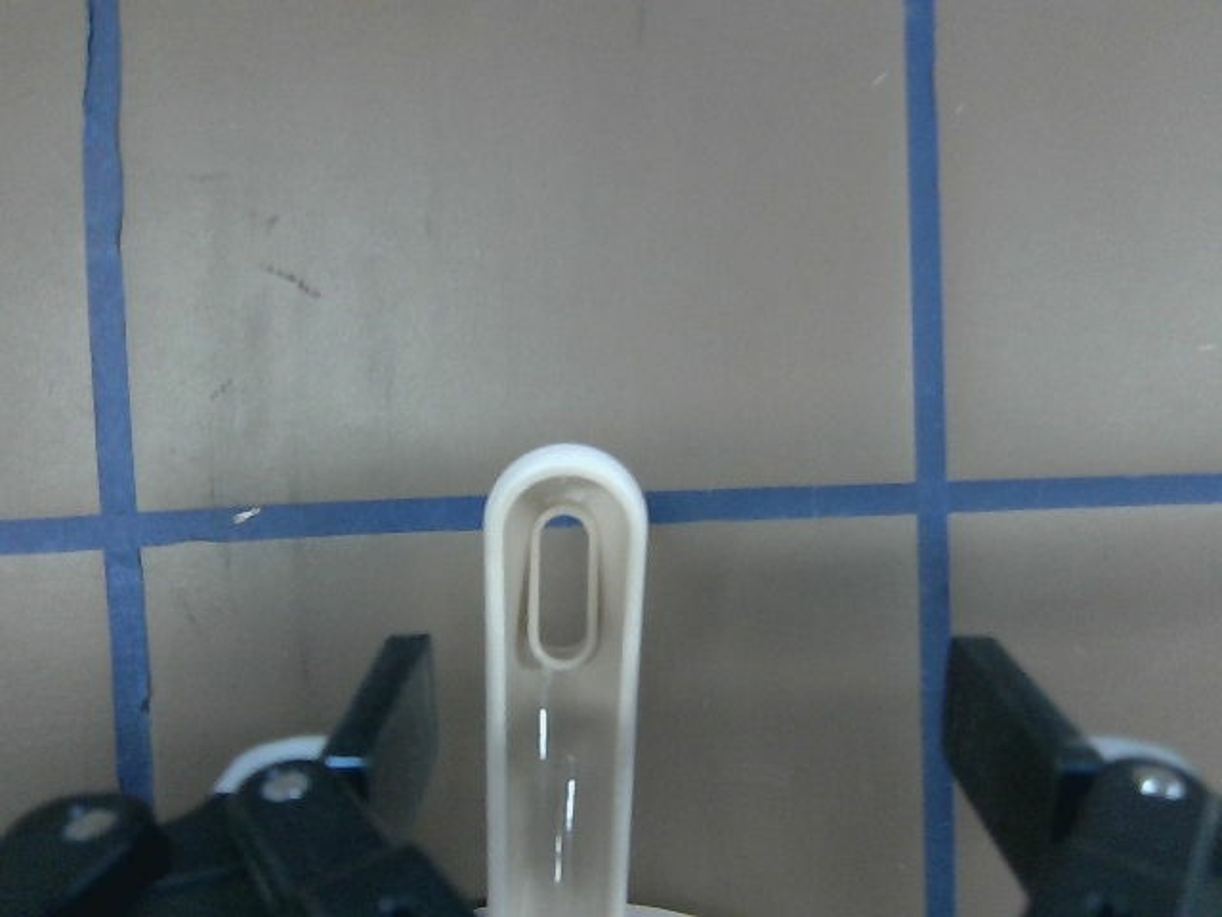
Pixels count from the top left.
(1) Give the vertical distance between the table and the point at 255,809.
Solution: 6.2 inches
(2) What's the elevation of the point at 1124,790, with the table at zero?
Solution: 6.3 inches
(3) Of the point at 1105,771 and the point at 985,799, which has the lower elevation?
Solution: The point at 985,799
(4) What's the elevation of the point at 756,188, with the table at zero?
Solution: 0.0 inches
